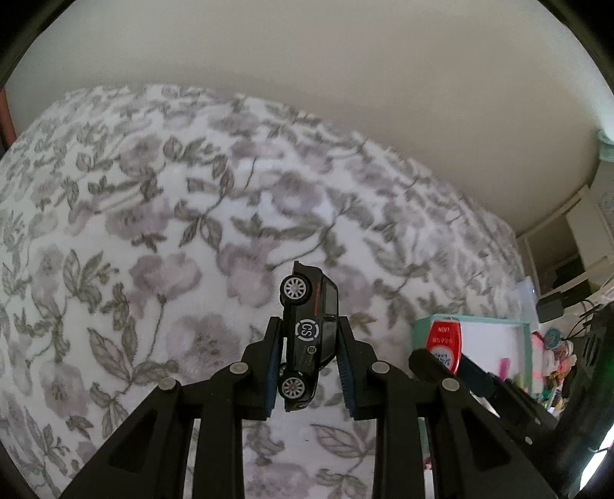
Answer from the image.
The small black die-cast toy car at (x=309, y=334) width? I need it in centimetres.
approximately 2.5 cm
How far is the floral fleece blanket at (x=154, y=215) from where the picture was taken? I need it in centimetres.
approximately 18.9 cm
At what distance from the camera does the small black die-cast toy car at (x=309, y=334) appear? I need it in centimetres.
approximately 10.5 cm
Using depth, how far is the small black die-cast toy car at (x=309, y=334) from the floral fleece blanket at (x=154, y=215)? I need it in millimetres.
approximately 187 mm
